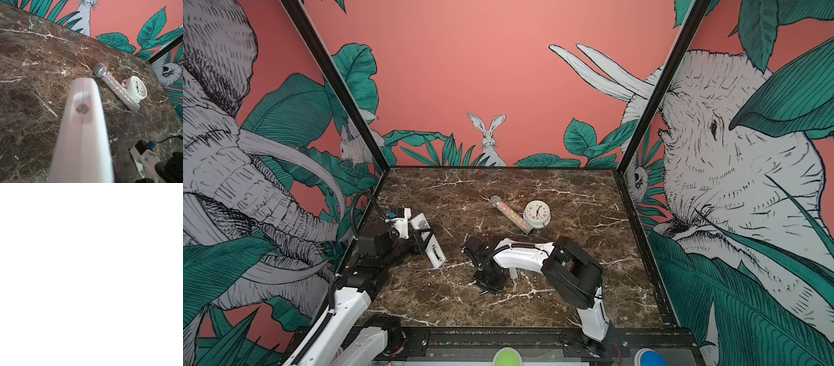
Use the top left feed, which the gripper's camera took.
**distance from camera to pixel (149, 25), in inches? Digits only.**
24

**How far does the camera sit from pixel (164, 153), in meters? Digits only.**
0.43

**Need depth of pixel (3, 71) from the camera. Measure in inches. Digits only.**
10

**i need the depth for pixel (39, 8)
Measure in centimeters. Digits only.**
40

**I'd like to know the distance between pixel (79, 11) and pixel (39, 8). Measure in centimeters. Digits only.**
17

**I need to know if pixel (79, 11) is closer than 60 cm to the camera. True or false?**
true

